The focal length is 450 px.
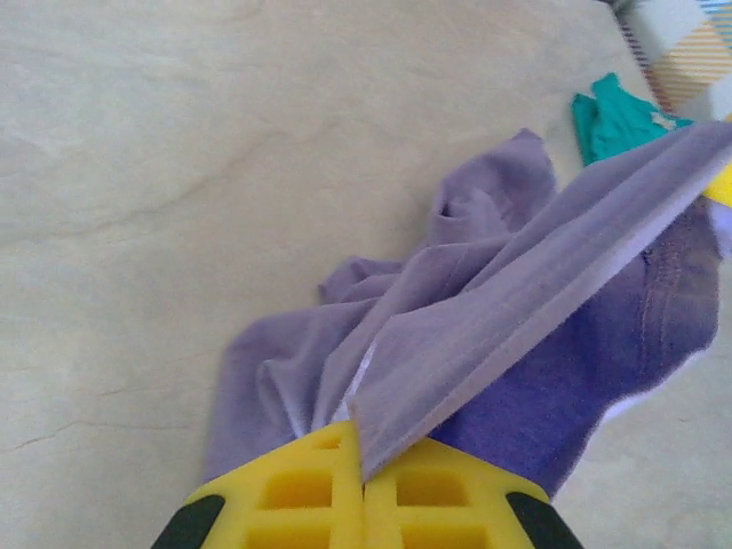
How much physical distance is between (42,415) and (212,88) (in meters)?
0.26

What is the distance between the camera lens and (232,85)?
373 millimetres

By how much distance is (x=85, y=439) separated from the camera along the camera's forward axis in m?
0.25

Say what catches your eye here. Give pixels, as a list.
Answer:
- stitched hem band (538, 309)

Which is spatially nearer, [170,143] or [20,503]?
[20,503]

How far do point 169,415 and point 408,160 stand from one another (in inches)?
11.44

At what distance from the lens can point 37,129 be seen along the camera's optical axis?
300 mm

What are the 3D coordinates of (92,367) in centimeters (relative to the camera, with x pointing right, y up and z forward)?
(-15.8, -5.4, 26.4)

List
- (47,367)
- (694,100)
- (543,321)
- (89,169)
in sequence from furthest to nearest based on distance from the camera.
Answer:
(694,100) → (89,169) → (47,367) → (543,321)

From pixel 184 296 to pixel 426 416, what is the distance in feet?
0.84

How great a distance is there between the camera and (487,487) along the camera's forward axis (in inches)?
2.54

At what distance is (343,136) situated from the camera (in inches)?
15.69

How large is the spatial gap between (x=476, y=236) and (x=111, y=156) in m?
0.27

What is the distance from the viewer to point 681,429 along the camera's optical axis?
0.43 m

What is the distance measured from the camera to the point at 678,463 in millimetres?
415

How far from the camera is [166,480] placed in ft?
0.85

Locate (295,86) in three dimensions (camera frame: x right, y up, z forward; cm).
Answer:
(-5.7, 16.9, 39.8)

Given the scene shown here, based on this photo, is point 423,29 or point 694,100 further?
point 694,100
